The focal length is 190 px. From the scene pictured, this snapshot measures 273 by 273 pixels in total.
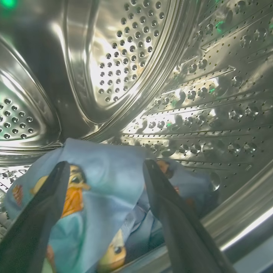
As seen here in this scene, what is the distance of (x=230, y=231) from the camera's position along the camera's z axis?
0.12 metres

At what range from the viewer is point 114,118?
37.5 cm

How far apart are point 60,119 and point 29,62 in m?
0.11

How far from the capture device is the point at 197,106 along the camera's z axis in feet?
0.96

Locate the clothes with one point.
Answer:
(108, 178)

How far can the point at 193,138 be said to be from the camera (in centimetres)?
27.9

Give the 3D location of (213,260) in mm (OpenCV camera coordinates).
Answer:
(23, 37, 59)

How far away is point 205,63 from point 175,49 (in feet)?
0.21

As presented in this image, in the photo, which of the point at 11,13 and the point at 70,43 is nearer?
the point at 11,13

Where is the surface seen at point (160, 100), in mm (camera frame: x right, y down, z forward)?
(44, -66, 344)

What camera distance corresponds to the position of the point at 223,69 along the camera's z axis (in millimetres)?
266

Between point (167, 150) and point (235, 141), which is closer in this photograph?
point (235, 141)

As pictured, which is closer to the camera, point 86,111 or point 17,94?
point 17,94

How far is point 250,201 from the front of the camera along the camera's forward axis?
12.5 centimetres

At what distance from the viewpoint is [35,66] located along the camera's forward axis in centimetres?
25.1

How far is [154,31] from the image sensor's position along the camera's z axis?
312mm

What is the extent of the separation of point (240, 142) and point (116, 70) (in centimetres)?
21.8

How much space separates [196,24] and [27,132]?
0.34 m
